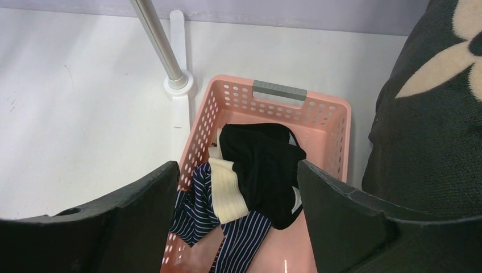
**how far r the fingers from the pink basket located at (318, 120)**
Approx. 11.0 in.

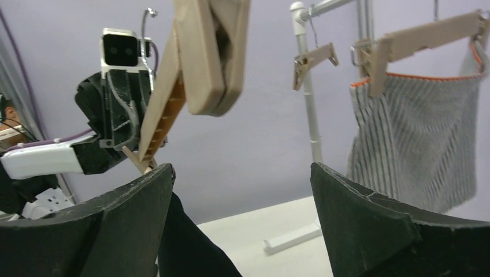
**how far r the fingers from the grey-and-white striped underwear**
Approx. 10.3 in.

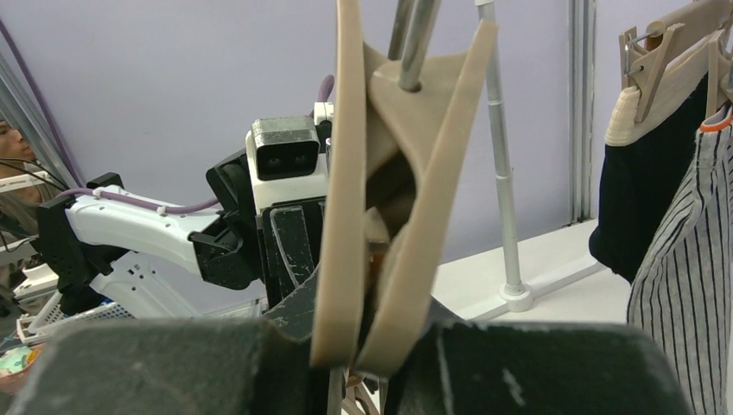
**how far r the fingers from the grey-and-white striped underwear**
Approx. 9.3 in.

